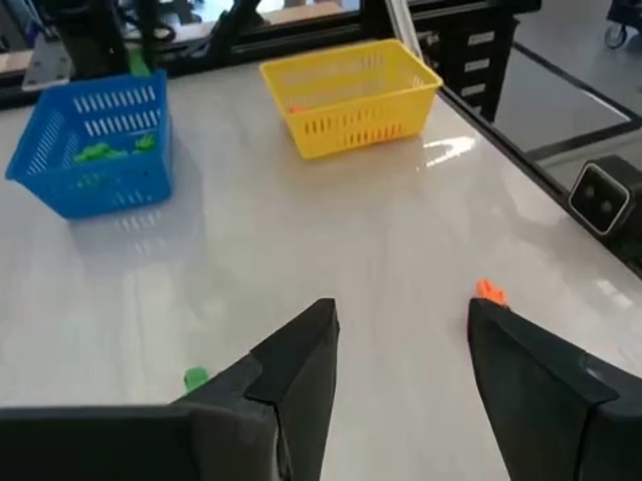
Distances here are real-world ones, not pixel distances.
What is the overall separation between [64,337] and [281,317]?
142mm

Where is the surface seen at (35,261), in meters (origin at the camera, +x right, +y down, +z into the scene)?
(-0.217, 0.016, 0.350)

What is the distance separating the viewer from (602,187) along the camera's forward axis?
0.31 meters

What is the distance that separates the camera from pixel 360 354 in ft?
0.91

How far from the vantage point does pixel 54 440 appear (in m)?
0.04

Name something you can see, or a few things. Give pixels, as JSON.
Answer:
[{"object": "orange trinket", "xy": [488, 291]}]

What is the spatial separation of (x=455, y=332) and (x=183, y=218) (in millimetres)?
238

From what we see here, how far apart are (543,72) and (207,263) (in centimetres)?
272.6

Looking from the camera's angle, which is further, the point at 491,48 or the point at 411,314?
the point at 491,48

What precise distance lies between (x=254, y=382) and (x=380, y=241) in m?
0.28

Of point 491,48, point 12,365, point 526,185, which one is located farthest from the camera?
point 491,48

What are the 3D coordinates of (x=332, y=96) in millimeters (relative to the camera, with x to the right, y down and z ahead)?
(13, -157, 476)

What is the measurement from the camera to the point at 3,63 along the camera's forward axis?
57.8cm

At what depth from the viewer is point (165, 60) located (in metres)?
0.56

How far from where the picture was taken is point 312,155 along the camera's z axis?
42.0cm

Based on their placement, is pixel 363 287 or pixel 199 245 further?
pixel 199 245

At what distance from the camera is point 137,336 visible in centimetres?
29.7

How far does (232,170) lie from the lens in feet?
1.38
